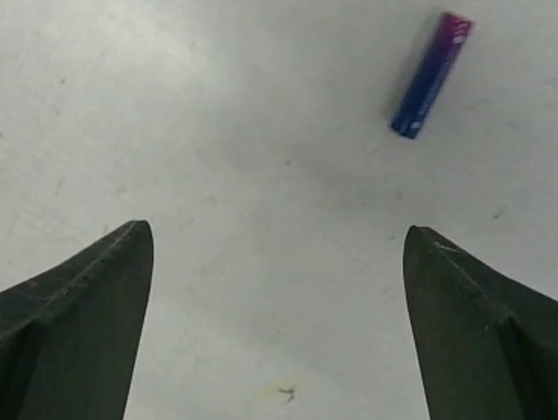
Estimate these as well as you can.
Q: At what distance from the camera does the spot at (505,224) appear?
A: roughly 22.3 centimetres
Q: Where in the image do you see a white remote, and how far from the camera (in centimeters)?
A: The camera can't see the white remote from here.
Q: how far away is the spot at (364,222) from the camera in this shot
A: roughly 22.6 centimetres
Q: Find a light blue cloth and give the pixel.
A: There isn't a light blue cloth in this view.
